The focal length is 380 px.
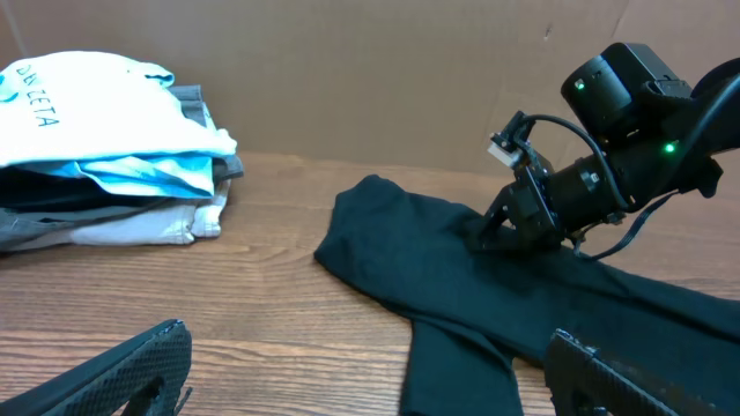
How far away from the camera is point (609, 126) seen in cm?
31.9

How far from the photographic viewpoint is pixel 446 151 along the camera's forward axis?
0.619 metres

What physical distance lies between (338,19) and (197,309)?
0.402 meters

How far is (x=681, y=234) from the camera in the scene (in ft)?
1.749

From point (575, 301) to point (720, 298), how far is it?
17.4 centimetres

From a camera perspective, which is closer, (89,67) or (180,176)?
(180,176)

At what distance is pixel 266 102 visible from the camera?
562 mm

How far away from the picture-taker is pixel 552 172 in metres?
0.387

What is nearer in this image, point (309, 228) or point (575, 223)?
point (575, 223)

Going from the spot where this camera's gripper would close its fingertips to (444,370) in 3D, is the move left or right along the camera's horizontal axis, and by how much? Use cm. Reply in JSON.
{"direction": "right", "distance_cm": 5.6}

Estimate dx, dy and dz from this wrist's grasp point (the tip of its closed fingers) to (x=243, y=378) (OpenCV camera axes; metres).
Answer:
(-0.090, 0.086, 0.169)

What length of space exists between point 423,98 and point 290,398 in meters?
0.450

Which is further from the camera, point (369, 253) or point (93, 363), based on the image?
point (369, 253)

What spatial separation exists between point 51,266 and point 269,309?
0.667 ft

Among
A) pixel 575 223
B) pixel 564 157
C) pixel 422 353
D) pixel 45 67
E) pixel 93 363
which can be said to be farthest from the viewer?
pixel 564 157

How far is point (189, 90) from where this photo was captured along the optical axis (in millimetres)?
477

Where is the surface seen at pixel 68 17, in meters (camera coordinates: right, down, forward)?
(-0.398, -0.251, 0.487)

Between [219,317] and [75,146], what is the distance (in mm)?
179

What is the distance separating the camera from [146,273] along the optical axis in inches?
13.42

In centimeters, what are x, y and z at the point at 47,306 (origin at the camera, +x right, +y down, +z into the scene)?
(-25.9, 7.8, 29.7)

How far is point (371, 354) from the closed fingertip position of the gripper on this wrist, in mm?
216

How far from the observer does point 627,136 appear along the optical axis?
323mm

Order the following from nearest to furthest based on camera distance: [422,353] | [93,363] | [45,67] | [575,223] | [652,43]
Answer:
[93,363], [422,353], [575,223], [45,67], [652,43]

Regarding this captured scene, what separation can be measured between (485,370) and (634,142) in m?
0.226

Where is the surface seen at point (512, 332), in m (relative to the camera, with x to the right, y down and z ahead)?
(0.124, 0.109, 0.330)

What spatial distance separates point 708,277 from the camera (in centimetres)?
44.2

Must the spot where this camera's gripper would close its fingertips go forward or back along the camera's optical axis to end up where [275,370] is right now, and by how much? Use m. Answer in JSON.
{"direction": "forward", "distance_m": 0.179}
